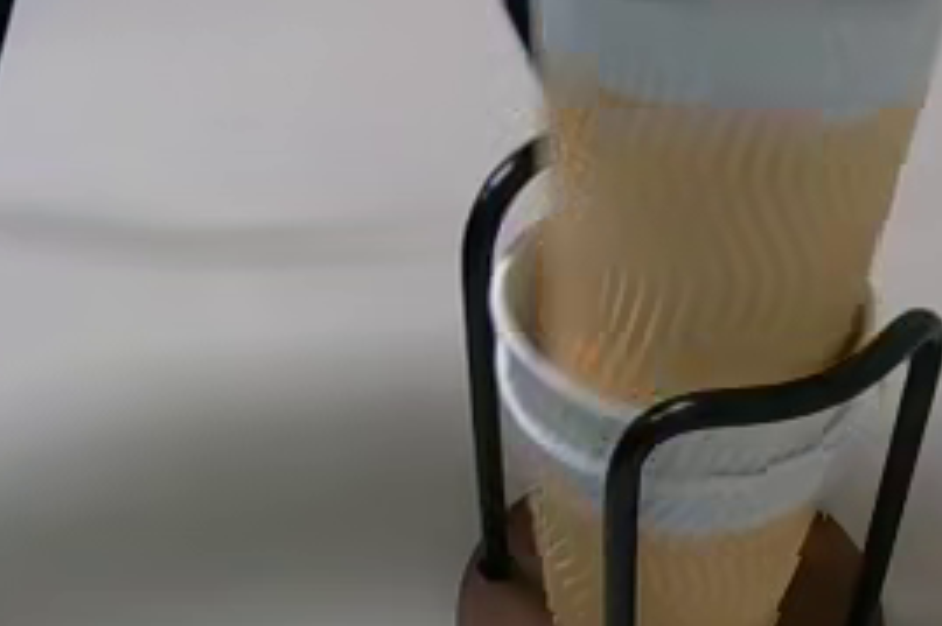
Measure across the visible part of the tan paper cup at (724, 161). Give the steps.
Physical size ≈ 5.6 cm
Opposite edges: (558, 165), (901, 158)
Size in the image = √((901 − 558)² + (165 − 158)²) = 343 px
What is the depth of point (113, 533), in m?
0.36
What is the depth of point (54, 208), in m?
0.45
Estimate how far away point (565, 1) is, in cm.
21.0
